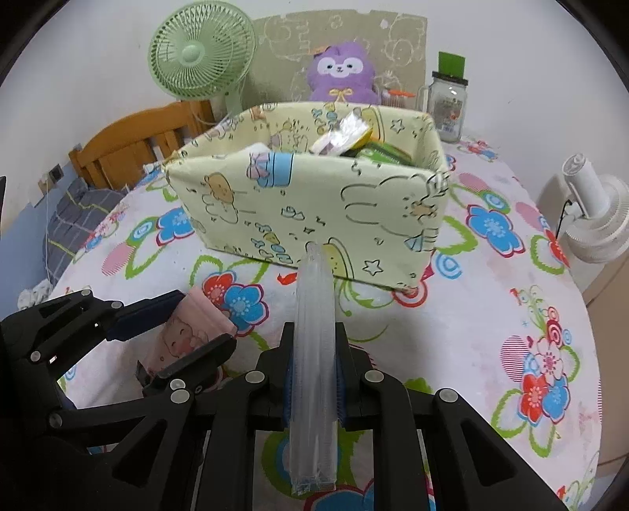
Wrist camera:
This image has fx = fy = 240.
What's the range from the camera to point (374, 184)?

~10.9 cm.

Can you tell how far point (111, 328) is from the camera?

~9.3 cm.

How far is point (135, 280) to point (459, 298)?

~30.2 cm.

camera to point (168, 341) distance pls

~12.5 cm.

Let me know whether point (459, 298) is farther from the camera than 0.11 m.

Yes.

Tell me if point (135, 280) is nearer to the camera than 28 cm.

Yes.

